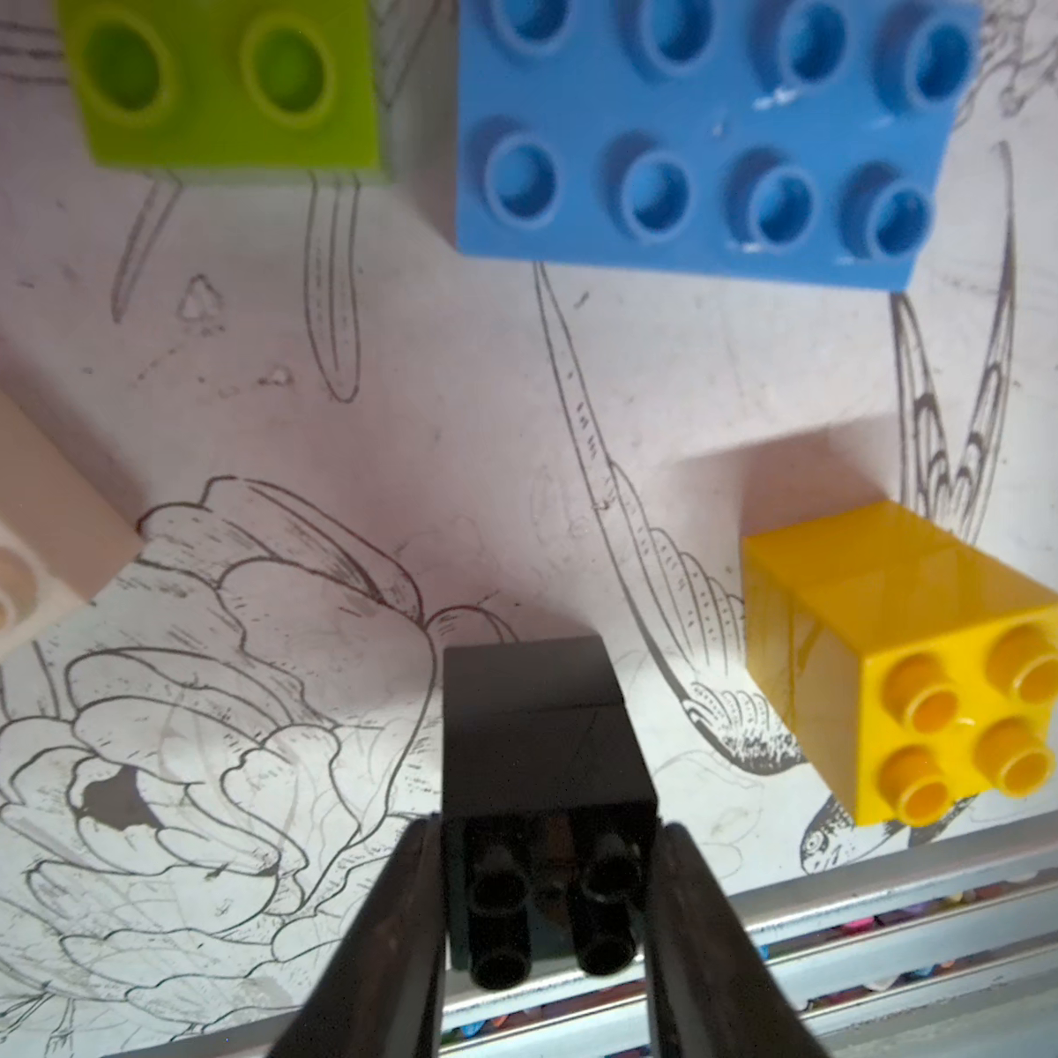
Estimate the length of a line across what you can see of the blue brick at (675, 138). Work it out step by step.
Physical size ≈ 5.6 cm
Endpoints: (459, 134), (945, 145)
Apparent size = √((945 − 459)² + (145 − 134)²) = 486 px
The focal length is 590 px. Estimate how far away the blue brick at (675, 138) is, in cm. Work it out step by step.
Depth = focal length × physical size ÷ apparent size = 590 × 5.6 ÷ 486 = 6.8 cm
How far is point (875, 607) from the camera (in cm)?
8.9
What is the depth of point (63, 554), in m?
0.079
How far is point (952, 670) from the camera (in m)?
0.083
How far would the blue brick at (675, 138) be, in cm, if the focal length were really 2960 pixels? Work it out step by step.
Depth = focal length × physical size ÷ apparent size = 2960 × 5.6 ÷ 486 = 34.1 cm
